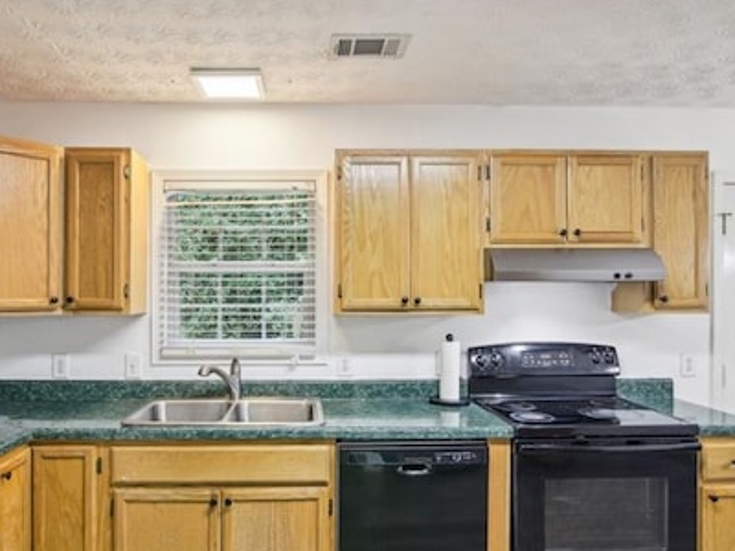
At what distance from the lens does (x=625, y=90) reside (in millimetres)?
3262

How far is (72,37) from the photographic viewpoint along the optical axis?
7.69 feet

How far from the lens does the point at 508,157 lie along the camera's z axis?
3.15 m

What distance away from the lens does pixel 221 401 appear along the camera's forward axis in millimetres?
3089

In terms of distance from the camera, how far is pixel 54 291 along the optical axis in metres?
2.78

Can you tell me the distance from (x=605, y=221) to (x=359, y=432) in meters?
1.65

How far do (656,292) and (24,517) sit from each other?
314 cm

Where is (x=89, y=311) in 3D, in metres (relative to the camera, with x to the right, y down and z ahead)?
(-1.37, 0.18, 2.84)

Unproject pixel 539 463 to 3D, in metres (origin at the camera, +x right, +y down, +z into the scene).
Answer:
(0.73, 0.81, 2.69)

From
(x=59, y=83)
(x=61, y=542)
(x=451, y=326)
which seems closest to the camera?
(x=61, y=542)

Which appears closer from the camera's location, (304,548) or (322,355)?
(304,548)

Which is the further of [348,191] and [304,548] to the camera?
[348,191]

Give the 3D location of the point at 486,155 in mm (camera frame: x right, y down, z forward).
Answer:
(582, -601, 3135)

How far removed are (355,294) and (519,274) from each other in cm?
79

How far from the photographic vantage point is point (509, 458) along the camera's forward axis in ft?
8.83

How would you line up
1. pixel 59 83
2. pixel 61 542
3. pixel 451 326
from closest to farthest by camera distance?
pixel 61 542 < pixel 59 83 < pixel 451 326

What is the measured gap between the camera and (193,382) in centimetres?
316

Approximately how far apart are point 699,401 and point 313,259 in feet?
7.51

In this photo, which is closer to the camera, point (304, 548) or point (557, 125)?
point (304, 548)

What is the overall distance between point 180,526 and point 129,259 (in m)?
1.27

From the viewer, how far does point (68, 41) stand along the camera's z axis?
93.5 inches

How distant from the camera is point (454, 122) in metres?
3.43

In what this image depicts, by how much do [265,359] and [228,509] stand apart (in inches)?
36.1
